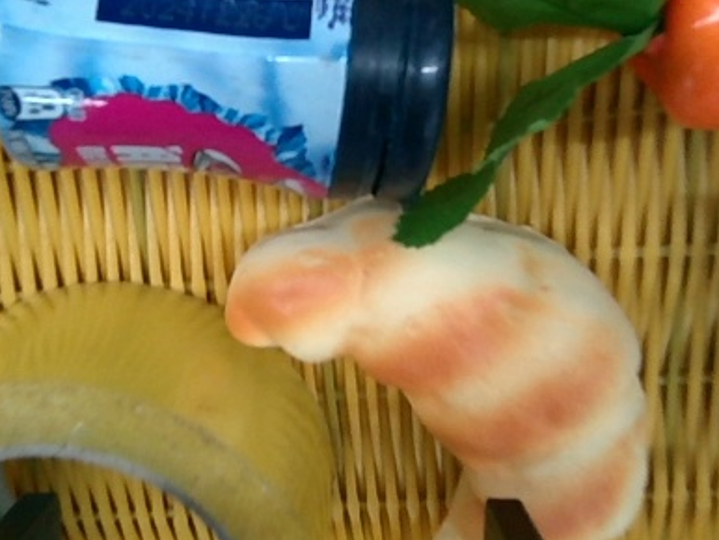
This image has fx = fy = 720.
Operator: Say the depth of the surface at (226,222). [inches] Reply in plain English.
Robot: Looking through the camera, the surface at (226,222) is about 6.9 in away.
Operator: Figure out whether the surface at (697,336) or the surface at (293,341) is nearer the camera. Reply in plain English.
Robot: Weighing the surface at (293,341) against the surface at (697,336) for camera distance, the nearer is the surface at (293,341).
Operator: Of the surface at (563,211) and the surface at (54,436), which has the smaller depth? Reply in plain English.
Robot: Between the surface at (563,211) and the surface at (54,436), the one closer to the camera is the surface at (54,436).
Operator: Tell me: the surface at (654,38) or the surface at (468,127), which is nearer the camera? Reply in plain English.
Robot: Between the surface at (654,38) and the surface at (468,127), the one closer to the camera is the surface at (654,38).
Operator: What's the as-the-crow-flies distance from the surface at (293,341) to the surface at (563,211), in inches? Reply in plain English.
Robot: The distance of the surface at (293,341) from the surface at (563,211) is about 2.8 in.
Operator: Tell me the distance between the surface at (697,336) and the surface at (54,436). [inches] Reply in plain English.
Robot: The distance of the surface at (697,336) from the surface at (54,436) is about 5.9 in.
